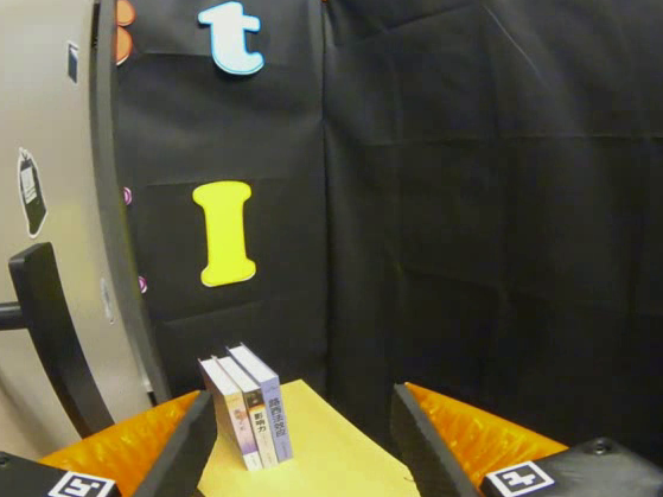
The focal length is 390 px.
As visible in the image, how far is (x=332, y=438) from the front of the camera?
0.747 m

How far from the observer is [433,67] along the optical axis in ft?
2.561

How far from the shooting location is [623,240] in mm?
543

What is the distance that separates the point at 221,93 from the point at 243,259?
0.536 meters

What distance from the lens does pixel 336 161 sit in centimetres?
113.2

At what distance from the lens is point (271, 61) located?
1007 mm

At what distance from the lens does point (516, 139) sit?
0.672 m

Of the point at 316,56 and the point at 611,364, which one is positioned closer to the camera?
the point at 611,364

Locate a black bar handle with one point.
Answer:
[44,329]

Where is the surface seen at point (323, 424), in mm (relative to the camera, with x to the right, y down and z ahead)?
(-11, 458, 801)

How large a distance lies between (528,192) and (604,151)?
0.186 meters

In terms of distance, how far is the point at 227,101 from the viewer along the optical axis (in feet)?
3.153

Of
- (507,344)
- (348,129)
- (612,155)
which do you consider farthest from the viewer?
(348,129)

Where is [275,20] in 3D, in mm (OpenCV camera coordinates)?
(-156, -798, 989)

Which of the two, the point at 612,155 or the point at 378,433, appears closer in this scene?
the point at 612,155

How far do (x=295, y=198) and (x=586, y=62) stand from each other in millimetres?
867

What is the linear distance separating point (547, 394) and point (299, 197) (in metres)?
0.894

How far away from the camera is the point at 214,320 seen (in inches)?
41.36
